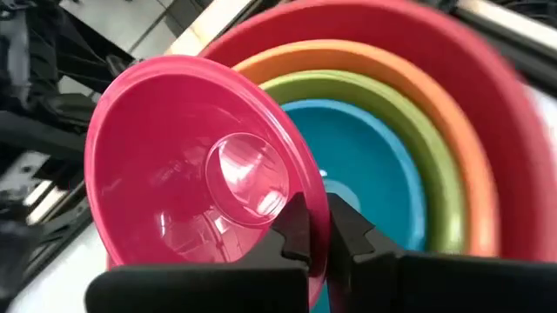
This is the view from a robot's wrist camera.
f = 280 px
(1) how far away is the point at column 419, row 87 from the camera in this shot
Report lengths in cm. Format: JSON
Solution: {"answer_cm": 14.5}
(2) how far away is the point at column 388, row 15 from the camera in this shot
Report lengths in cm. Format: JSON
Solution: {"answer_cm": 16.2}
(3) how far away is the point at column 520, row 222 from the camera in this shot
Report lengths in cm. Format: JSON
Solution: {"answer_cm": 11.7}
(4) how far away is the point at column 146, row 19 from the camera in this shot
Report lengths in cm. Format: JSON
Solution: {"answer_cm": 229.3}
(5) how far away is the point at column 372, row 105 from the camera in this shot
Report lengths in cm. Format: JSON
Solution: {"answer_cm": 17.1}
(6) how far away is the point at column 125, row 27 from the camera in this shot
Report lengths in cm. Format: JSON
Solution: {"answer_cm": 243.3}
